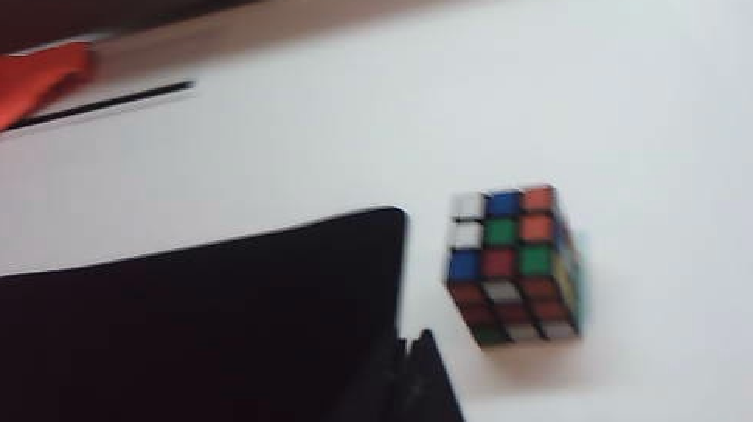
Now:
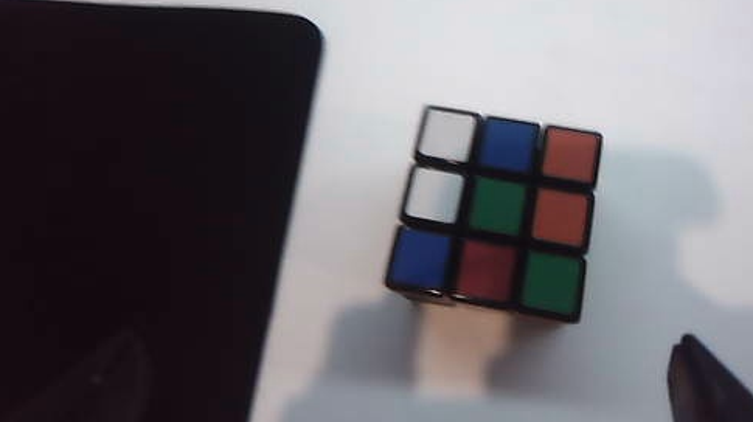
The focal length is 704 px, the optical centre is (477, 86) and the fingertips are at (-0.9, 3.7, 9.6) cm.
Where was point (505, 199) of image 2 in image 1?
[504, 227]
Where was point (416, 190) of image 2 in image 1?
[457, 235]
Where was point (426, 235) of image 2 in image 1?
[464, 254]
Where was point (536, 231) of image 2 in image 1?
[522, 237]
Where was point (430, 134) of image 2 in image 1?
[460, 207]
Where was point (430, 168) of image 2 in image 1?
[462, 223]
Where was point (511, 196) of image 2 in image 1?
[507, 224]
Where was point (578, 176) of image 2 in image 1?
[542, 207]
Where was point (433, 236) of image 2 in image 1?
[468, 254]
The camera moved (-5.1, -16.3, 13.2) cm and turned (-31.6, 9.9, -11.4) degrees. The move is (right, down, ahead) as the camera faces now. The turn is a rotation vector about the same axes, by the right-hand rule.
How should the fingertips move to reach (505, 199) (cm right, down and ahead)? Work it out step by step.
Match in image 1: (504, 227)
Lens distortion: small
With the camera's turn undone = (504, 227) rotated by (31.6, -9.9, 11.4) degrees = (389, -183)
Shift in y = -183 - 199 = -382 px
Pixels from centre = -183 - 86 = -269 px
Depth = (focal length · move down - pixels from centre · move ahead) / shift = (704 · (-16.3) - (-269) · 13.2) / (-382) = (-11475.2 - (-3550.8)) / (-382) = -7924.4 / (-382) = 20.7 cm
Right of the camera = (x - centre x) · depth / focal length = (505 - 477) · 20.7 / 704 = 0.8 cm
Down from the camera = (y - centre y) · depth / focal length = (199 - 86) · 20.7 / 704 = 3.3 cm
From the fingertips = (right, down, depth) - fingertips = (0.8, 3.3, 20.7) - (-0.9, 3.7, 9.6) = (1.7, -0.4, 11.1) cm
Would the fingertips close on that exact spot? no
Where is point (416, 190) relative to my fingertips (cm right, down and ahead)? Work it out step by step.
Match in image 1: (457, 235)
Lens distortion: small
With the camera's turn undone = (457, 235) rotated by (31.6, -9.9, 11.4) degrees = (338, -186)
Shift in y = -186 - 190 = -376 px
Pixels from centre = -186 - 86 = -272 px
Depth = (focal length · move down - pixels from centre · move ahead) / shift = (704 · (-16.3) - (-272) · 13.2) / (-376) = (-11475.2 - (-3590.4)) / (-376) = -7884.8 / (-376) = 21.0 cm
Right of the camera = (x - centre x) · depth / focal length = (416 - 477) · 21.0 / 704 = -1.8 cm
Down from the camera = (y - centre y) · depth / focal length = (190 - 86) · 21.0 / 704 = 3.1 cm
From the fingertips = (right, down, depth) - fingertips = (-1.8, 3.1, 21.0) - (-0.9, 3.7, 9.6) = (-0.9, -0.6, 11.4) cm
Would the fingertips close on that exact spot? no
